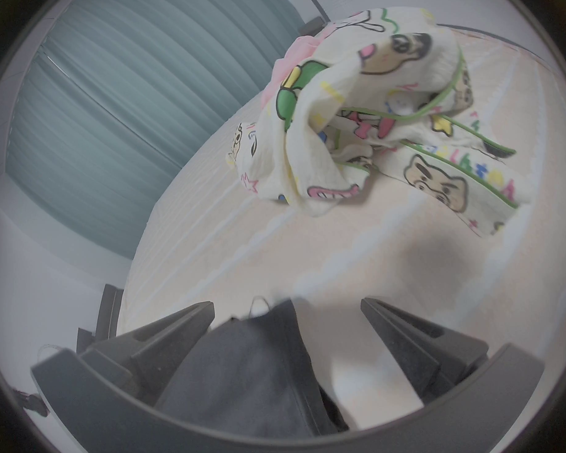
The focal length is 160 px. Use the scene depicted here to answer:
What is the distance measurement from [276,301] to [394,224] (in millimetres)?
111

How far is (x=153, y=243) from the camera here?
50.3cm

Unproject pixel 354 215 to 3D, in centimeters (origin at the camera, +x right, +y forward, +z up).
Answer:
(5.9, 12.5, 0.9)

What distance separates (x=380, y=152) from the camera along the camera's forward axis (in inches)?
4.13

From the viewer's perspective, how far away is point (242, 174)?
6.48 inches

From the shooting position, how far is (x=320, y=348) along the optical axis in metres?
0.091

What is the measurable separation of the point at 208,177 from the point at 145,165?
1341mm

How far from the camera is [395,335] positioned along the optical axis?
0.053 metres

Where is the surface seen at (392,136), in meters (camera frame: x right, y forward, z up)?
(0.071, 0.082, 0.058)

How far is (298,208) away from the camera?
13.8cm

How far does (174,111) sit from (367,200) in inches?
61.38

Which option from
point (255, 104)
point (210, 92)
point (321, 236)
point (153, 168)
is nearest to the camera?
point (321, 236)

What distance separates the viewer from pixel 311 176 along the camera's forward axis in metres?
0.095

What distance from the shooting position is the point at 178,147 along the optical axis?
115.9cm

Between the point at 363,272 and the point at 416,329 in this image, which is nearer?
the point at 416,329

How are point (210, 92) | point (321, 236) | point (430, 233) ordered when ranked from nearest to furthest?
point (430, 233)
point (321, 236)
point (210, 92)

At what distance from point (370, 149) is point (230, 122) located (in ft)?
2.959

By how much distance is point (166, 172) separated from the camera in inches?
49.46

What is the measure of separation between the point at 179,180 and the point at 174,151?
67.7 cm

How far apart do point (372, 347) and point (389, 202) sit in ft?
0.339

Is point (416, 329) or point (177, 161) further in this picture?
point (177, 161)

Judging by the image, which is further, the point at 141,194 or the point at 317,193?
the point at 141,194

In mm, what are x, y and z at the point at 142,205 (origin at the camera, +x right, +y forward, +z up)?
(-1495, 1348, 216)
